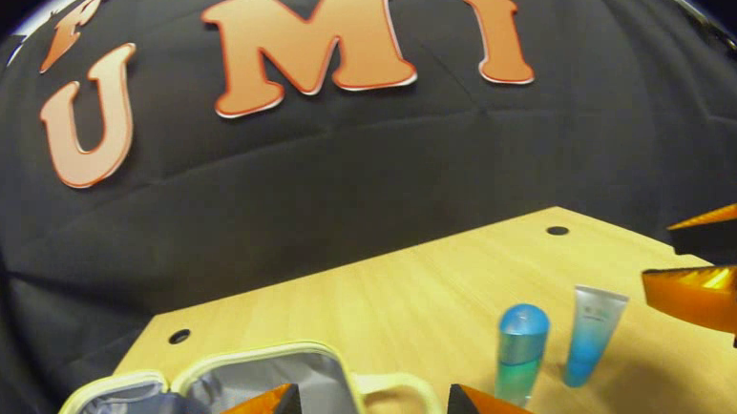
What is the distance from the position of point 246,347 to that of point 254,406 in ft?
1.370

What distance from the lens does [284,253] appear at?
0.644m

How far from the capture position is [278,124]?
22.29 inches

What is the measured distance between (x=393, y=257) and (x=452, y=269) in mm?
156

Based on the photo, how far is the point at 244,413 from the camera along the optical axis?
8.8cm

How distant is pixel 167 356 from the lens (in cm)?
42.8

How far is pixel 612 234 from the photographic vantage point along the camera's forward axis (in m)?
0.566

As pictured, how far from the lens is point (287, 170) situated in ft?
1.944

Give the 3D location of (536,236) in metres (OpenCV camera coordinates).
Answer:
(0.394, 0.063, 0.641)

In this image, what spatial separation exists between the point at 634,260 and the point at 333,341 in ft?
1.995

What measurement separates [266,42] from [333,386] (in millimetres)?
666

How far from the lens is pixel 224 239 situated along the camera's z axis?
23.79 inches

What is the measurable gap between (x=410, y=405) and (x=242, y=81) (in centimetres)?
64.8

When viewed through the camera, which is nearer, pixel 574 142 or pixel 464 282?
pixel 464 282

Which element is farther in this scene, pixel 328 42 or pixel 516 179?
pixel 516 179

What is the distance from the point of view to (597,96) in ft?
2.187

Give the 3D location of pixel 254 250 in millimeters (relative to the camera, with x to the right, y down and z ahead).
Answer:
(-249, 101, 627)

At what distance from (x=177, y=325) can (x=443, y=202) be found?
2.282 feet

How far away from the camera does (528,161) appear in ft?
2.273

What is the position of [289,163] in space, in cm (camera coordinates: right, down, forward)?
(-15.5, -10.2, 59.1)
